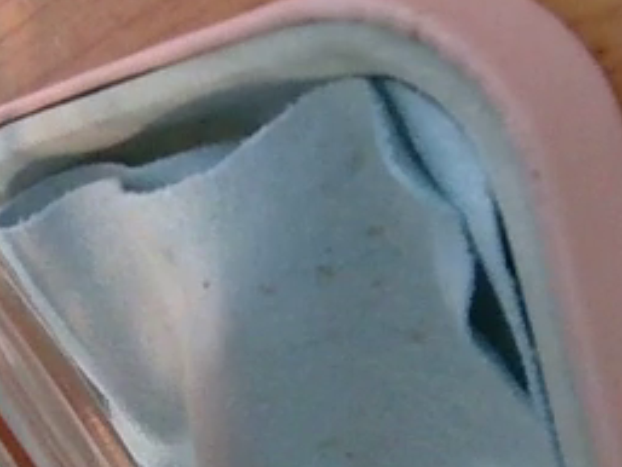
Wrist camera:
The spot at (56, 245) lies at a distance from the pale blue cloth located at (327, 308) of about 33 mm.
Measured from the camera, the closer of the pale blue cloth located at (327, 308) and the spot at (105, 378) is the pale blue cloth located at (327, 308).
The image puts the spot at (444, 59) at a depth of 66 mm.
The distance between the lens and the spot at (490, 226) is 67 mm.
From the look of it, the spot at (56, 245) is 98 mm from the camera.
